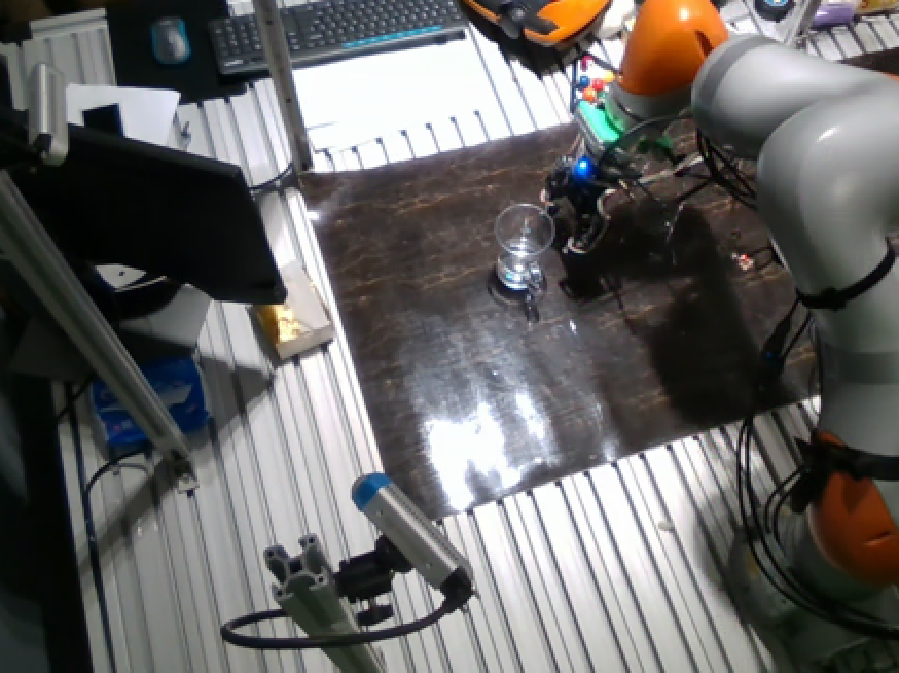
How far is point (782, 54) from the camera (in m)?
1.013
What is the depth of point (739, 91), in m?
1.016
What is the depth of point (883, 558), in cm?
95.0
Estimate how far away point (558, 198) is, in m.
1.462
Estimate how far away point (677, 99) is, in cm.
123.1
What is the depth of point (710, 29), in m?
1.172
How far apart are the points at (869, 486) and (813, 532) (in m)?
0.082
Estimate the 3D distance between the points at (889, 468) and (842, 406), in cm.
7.5
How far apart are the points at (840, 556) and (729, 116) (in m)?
0.482
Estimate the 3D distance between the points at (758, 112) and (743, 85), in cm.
3.4
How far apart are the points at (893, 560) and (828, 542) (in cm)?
6.6
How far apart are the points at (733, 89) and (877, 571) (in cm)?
52.9
